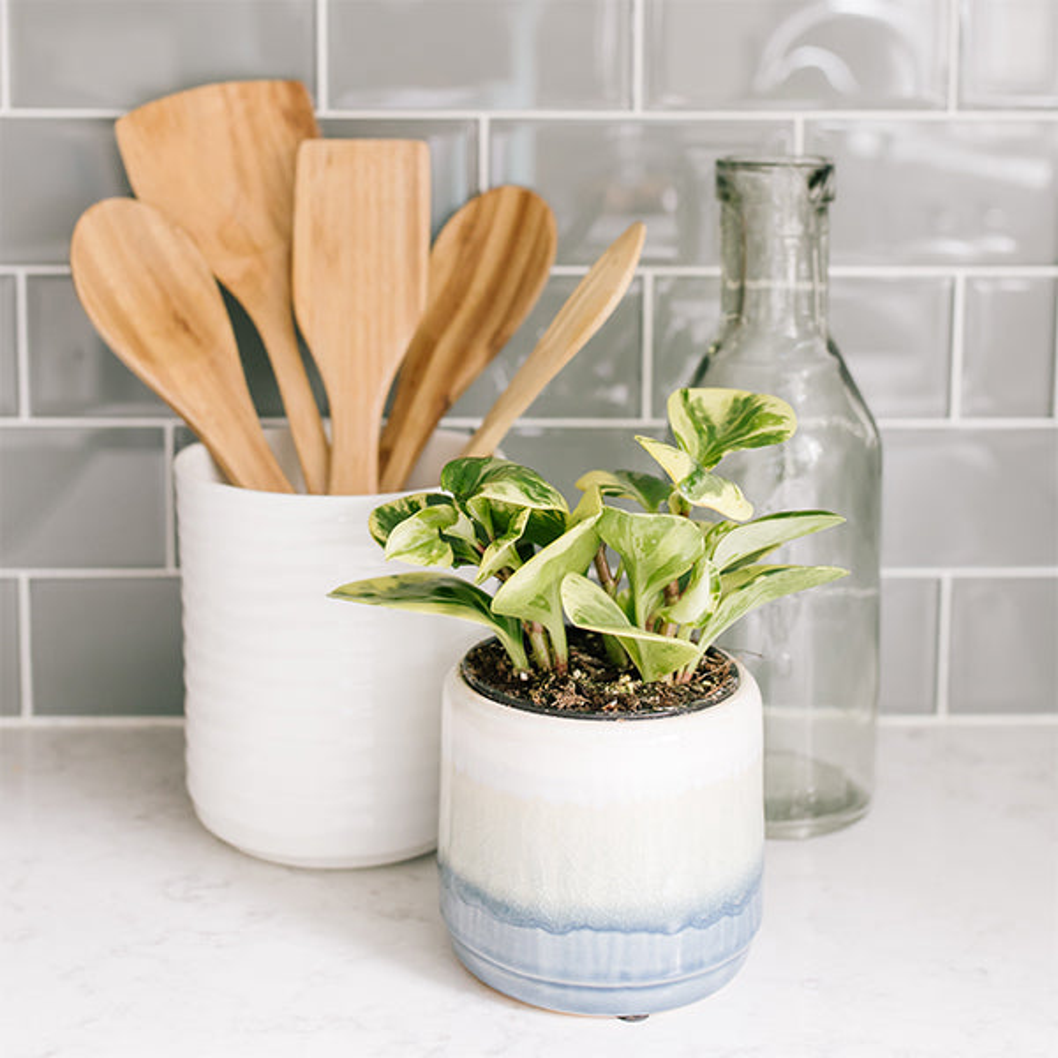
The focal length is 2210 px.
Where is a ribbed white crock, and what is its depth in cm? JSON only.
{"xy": [305, 674], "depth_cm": 83.4}
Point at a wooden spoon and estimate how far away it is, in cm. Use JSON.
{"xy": [237, 212], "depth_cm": 91.4}
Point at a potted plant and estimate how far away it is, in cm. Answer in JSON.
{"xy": [602, 713], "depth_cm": 74.4}
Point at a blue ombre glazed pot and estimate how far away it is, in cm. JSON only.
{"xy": [600, 850], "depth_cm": 74.2}
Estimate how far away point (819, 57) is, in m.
0.947
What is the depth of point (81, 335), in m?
0.959
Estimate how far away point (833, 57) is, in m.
0.947
